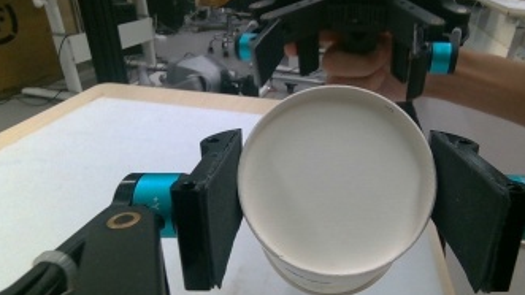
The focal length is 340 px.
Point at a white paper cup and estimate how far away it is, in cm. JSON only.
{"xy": [338, 168], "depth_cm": 8.8}
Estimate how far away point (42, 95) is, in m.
1.929
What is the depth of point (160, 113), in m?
0.538
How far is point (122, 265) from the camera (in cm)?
5.4
